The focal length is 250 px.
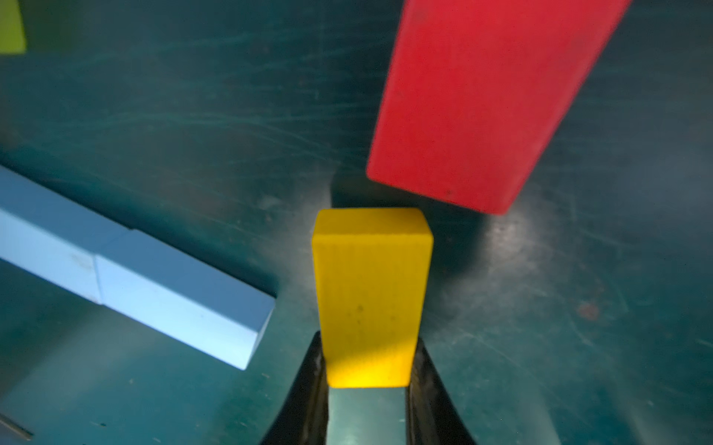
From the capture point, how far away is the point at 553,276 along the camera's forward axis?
0.240 ft

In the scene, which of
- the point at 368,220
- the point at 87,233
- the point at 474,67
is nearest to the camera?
the point at 474,67

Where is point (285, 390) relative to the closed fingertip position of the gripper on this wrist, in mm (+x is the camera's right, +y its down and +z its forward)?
(-41, 34, 36)

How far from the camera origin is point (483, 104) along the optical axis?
0.04m

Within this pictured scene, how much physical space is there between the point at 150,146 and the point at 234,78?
37 mm

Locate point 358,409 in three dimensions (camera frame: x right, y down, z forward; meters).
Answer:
(0.002, 0.091, 0.126)

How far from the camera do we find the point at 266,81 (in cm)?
6.3

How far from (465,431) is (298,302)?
0.209 ft

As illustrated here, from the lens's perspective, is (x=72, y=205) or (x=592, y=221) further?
(x=72, y=205)

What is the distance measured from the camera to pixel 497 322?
0.09 metres

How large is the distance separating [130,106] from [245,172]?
3.6cm

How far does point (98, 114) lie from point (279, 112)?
58 mm

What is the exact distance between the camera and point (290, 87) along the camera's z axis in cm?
6.2

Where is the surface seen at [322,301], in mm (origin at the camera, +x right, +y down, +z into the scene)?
(-8, 21, 66)

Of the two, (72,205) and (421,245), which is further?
(72,205)

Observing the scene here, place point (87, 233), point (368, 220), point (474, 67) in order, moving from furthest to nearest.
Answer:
point (87, 233) > point (368, 220) > point (474, 67)

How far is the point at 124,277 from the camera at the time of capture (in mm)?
87

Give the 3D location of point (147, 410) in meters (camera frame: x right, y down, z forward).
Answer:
(-0.148, 0.129, 0.178)

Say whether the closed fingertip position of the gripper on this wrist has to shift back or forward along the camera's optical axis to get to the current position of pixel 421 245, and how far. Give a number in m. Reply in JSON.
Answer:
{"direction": "back", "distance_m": 0.035}

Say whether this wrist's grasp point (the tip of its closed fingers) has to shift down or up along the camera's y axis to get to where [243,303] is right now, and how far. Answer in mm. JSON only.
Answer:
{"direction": "up", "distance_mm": 21}

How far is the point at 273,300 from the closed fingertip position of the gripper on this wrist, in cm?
4.2

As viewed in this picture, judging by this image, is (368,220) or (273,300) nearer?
(368,220)

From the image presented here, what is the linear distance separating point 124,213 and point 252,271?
0.166 ft

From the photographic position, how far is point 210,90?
0.216ft

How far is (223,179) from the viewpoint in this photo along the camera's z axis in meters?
0.08

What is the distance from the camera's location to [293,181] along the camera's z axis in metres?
0.07

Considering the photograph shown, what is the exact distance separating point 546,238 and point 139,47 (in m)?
0.12
